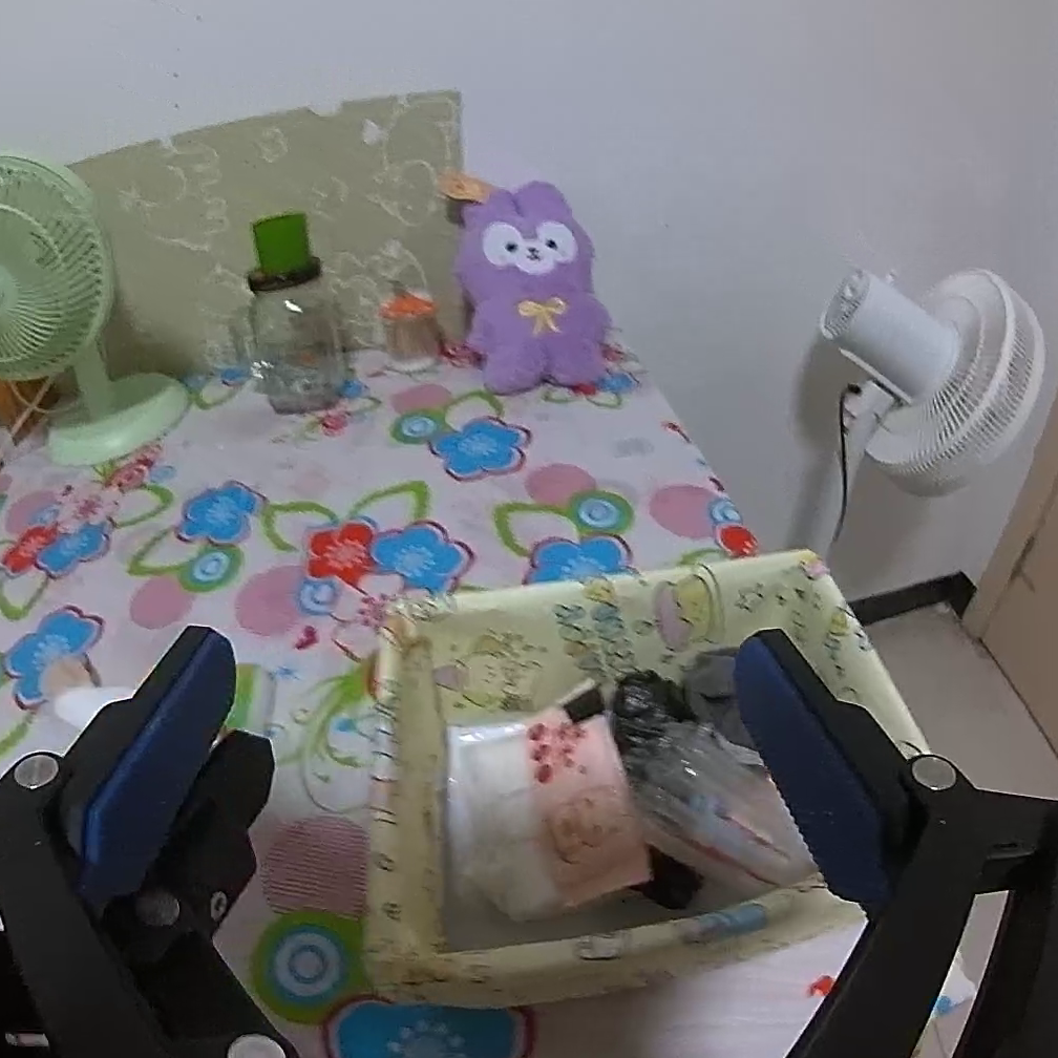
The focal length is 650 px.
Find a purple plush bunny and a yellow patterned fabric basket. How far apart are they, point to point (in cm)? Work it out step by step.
Purple plush bunny: pixel (526, 255), depth ≈ 60.2 cm
Yellow patterned fabric basket: pixel (462, 657), depth ≈ 27.6 cm
Difference across the image ≈ 28.6 cm
Depth difference = 60.2 − 27.6 = 32.6 cm
Straight-line distance = √(difference across the image² + depth difference²) = √(28.6² + 32.6²) = 43.4 cm
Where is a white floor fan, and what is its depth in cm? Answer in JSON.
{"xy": [951, 359], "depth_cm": 58.7}
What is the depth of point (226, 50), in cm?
53.9
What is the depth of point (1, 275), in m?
0.41
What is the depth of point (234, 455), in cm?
56.2
